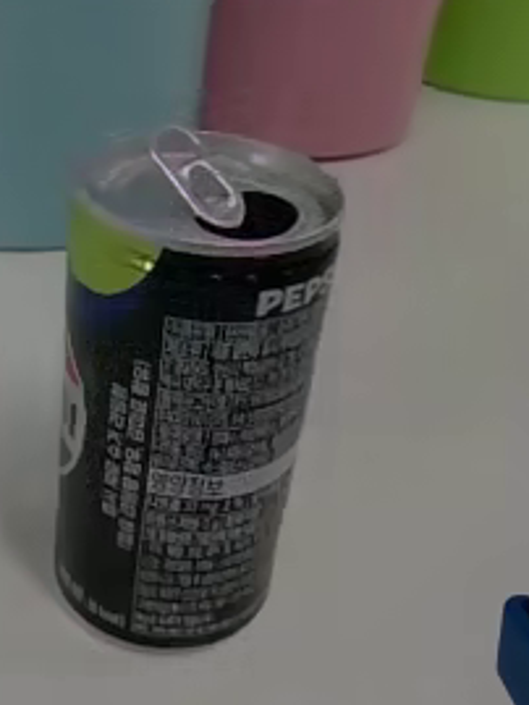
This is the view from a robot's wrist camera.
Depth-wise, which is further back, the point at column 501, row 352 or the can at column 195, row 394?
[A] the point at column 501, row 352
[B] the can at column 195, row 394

A

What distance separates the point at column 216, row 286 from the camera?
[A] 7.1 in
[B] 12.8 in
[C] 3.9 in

A

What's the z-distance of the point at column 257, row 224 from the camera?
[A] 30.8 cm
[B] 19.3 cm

B

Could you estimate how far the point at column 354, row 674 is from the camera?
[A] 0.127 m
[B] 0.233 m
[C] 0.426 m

B

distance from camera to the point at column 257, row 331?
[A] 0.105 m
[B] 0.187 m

B

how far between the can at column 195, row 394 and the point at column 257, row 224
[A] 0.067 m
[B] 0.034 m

B

